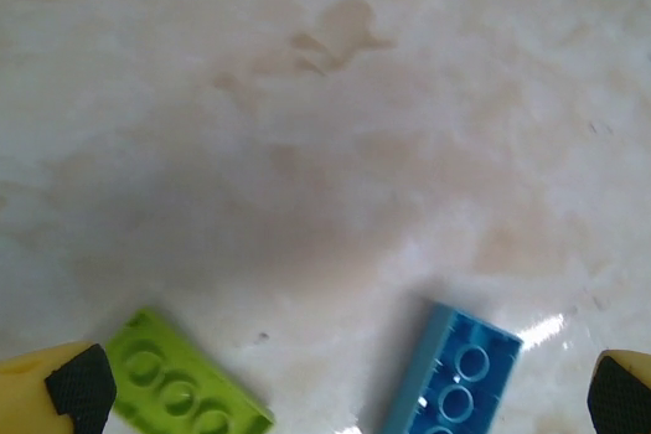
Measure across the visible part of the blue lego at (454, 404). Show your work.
True span ≈ 3.5 cm
Edges: (402, 383), (491, 420)
Span in the image = √((491 − 402)² + (420 − 383)²) = 96 px
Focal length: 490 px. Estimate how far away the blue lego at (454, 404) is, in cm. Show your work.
Distance = focal length × true span ÷ span in the image = 490 × 3.5 ÷ 96 = 17.9 cm
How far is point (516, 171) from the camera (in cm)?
21.9
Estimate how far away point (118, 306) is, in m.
0.180
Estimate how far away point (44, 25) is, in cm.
18.4
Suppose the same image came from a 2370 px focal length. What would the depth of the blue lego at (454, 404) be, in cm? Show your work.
Distance = focal length × true span ÷ span in the image = 2370 × 3.5 ÷ 96 = 86.4 cm
